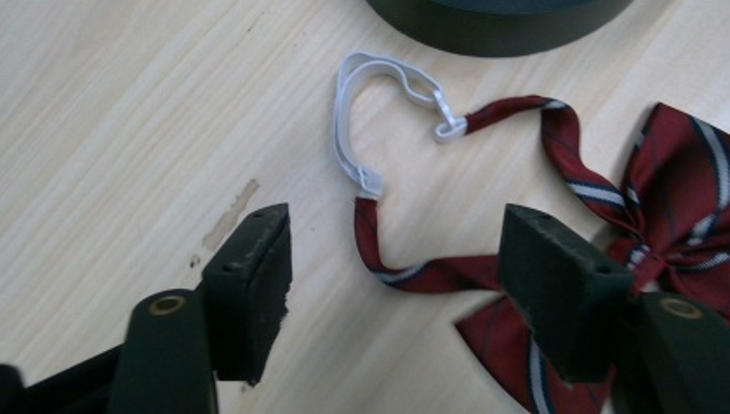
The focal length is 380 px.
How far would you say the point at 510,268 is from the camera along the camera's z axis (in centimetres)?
9.7

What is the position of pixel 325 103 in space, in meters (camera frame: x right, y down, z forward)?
(-0.018, -0.048, 0.176)

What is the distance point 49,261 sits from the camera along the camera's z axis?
0.607 ft

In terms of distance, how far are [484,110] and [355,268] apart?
0.283 ft

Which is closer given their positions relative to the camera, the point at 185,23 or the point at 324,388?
the point at 324,388

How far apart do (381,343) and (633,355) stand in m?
0.10

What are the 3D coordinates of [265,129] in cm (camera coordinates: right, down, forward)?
(-4.7, -3.7, 17.8)

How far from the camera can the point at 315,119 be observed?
176 mm

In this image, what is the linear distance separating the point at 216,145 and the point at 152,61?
0.200 ft

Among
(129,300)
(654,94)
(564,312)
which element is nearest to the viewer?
(564,312)

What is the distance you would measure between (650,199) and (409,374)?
11.5 centimetres

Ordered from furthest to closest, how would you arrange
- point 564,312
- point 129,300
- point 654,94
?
point 129,300
point 654,94
point 564,312

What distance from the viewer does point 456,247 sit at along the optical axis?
158 mm

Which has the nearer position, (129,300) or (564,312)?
(564,312)

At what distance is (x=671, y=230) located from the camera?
0.13 meters

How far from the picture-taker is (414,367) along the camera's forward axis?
0.503 feet

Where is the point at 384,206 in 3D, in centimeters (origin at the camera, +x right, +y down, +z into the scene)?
(0.9, 0.0, 16.5)

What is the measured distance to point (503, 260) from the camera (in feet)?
0.34

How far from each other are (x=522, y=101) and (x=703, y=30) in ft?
0.27

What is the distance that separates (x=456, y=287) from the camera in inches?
5.78

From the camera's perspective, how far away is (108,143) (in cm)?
19.0

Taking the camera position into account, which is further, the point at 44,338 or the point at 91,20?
the point at 91,20

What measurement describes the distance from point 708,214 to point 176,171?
220 mm
